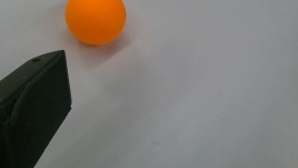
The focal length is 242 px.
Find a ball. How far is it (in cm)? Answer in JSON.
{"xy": [95, 15], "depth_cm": 15.3}
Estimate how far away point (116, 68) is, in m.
0.173
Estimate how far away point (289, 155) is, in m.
0.171
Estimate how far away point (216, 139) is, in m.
0.164
